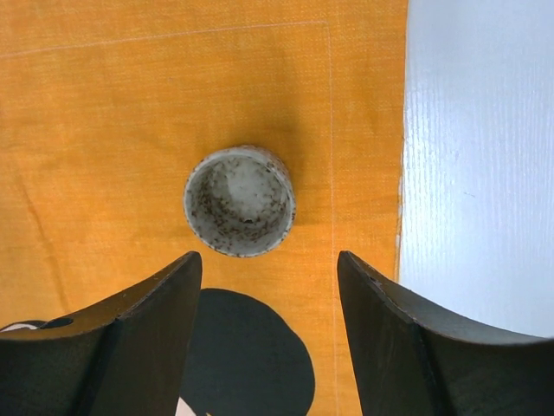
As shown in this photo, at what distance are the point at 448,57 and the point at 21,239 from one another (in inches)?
13.91

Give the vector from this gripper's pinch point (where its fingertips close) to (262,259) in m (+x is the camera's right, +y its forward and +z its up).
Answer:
(-0.007, 0.118, -0.018)

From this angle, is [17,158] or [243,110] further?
[17,158]

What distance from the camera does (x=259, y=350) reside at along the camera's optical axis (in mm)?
297

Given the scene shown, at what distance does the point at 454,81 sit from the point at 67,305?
356mm

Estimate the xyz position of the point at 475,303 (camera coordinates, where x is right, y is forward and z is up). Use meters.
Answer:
(0.156, 0.263, -0.073)

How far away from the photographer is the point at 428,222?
0.245 metres

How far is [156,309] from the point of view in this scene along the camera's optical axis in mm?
91

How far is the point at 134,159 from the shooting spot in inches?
9.85

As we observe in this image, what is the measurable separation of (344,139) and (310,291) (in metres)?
0.122

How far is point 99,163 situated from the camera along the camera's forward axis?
25.4cm

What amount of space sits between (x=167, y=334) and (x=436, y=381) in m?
0.074

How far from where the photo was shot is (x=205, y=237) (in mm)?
227

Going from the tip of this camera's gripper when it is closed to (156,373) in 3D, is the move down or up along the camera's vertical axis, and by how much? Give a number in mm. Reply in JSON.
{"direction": "down", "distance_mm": 24}

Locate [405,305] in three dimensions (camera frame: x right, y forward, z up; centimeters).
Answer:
(3.4, 8.9, -2.5)

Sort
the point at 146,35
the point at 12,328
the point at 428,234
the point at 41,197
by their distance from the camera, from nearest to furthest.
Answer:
the point at 146,35 → the point at 428,234 → the point at 41,197 → the point at 12,328

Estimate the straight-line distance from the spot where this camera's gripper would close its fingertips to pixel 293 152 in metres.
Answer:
0.108

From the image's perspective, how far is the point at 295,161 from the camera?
23.9 centimetres

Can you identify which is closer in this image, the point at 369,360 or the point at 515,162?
the point at 369,360

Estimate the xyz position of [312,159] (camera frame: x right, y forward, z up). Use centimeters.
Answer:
(2.5, 23.7, 3.6)

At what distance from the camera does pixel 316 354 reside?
0.292 m

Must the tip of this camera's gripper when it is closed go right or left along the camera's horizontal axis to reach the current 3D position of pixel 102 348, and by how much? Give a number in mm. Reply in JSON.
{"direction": "left", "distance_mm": 29}

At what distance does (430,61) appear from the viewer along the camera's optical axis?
0.211 meters

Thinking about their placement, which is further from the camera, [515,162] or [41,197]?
[41,197]

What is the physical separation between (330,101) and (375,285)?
153mm

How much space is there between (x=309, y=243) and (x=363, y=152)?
0.255ft

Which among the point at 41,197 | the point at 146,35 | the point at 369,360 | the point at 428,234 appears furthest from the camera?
the point at 41,197
